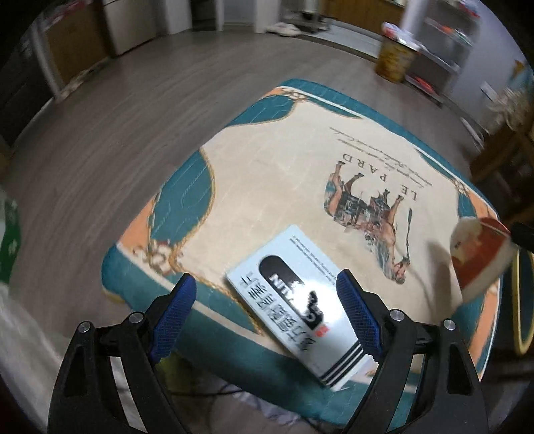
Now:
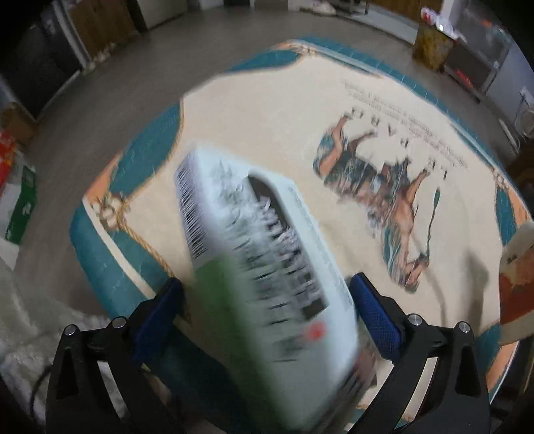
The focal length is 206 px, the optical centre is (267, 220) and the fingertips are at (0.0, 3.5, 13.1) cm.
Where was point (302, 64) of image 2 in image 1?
[297, 111]
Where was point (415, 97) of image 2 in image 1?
[388, 132]
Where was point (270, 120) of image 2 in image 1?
[285, 170]
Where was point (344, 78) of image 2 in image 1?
[332, 123]
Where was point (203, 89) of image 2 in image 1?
[220, 141]
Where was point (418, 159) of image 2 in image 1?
[394, 188]
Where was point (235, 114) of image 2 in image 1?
[256, 166]
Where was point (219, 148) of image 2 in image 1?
[252, 197]
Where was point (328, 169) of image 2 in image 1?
[335, 208]
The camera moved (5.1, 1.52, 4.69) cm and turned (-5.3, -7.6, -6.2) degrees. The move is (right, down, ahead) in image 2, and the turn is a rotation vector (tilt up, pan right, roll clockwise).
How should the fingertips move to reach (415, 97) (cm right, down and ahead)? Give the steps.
In image 1: (388, 132)
Lens distortion: too large to triangulate
Depth by eye ≈ 16.9 cm
Right of the camera ≈ 18.3 cm
Down from the camera ≈ -15.2 cm
From the fingertips = (right, down, depth) - fingertips = (18.3, -15.2, 16.9) - (0.0, 3.5, 13.1) = (18.3, -18.7, 3.8) cm
Between the fingers? no
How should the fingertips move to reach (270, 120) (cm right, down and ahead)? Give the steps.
In image 1: (285, 170)
Lens distortion: small
Corrected for the turn = (285, 170) rotated by (5.3, 7.6, 6.2) degrees = (321, 152)
Disparity in x = 321 - 270 = 51 px
Pixels from centre = 321 - 267 = 54 px
Depth = (focal length · move right - pixels from centre · move ahead) / disparity = (206 · 5.1 - 54 · 4.69) / 51 = (1050.6 - 253.26) / 51 = 797.34 / 51 = 15.6 cm
Right of the camera ≈ 0.2 cm
Down from the camera ≈ -8.3 cm
From the fingertips = (right, down, depth) - fingertips = (0.2, -8.3, 15.6) - (0.0, 3.5, 13.1) = (0.2, -11.8, 2.5) cm
Between the fingers? no
